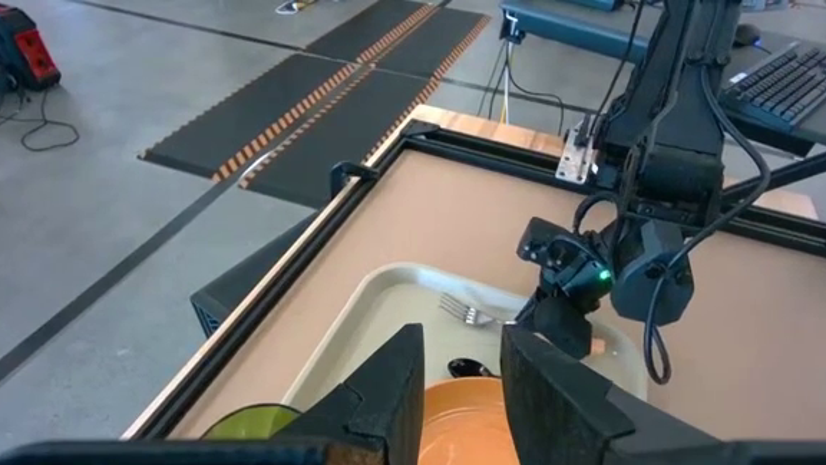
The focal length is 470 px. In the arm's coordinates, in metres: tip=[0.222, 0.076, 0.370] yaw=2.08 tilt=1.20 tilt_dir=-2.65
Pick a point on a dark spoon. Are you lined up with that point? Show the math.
Dark spoon: at (463, 366)
Going straight down, the gripper lands: below the picture
Gap right in the picture ≈ 0.055 m
Gap up in the picture ≈ 0.256 m
Picture right, in the arm's axes = (cos(yaw), sin(yaw)) = (cos(2.08), sin(2.08)) = (-0.487, 0.873)
Picture up, in the arm's axes = (-sin(yaw), cos(yaw)) = (-0.873, -0.487)
Move = gap right × picture right + gap up × picture up = 0.055 × (-0.487, 0.873) + 0.256 × (-0.873, -0.487) = (-0.250, -0.077) m
Goal = tip + move = (0.222, 0.076) + (-0.250, -0.077) = (-0.028, -0.001) m
Distance to move = √((-0.250)² + (-0.077)²) = 0.262 m
Lined up (within 0.02 m)? 0.262 ≥ 0.02, so no
